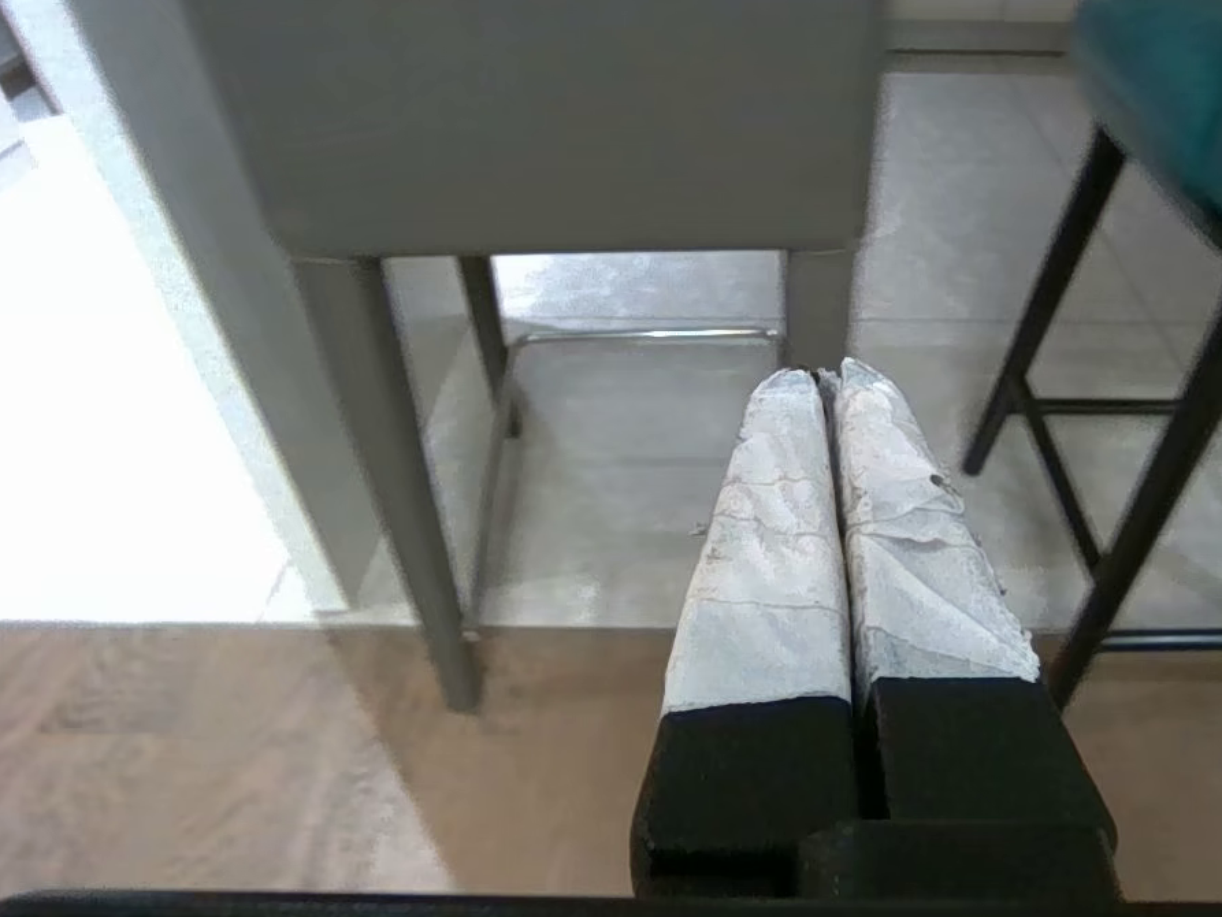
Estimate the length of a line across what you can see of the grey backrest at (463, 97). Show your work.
Physical size: about 36.1 cm
Edges: (221, 97), (875, 97)
Size in pixels = 875 - 221 = 654 px
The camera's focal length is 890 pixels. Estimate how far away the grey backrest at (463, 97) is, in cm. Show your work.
Distance = focal length * physical size / size in pixels = 890 * 36.1 / 654 = 49.1 cm
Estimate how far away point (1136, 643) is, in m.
0.839
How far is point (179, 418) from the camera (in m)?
1.245
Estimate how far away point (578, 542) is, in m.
1.085
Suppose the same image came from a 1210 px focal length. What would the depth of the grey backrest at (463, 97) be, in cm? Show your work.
Distance = focal length * physical size / size in pixels = 1210 * 36.1 / 654 = 66.8 cm
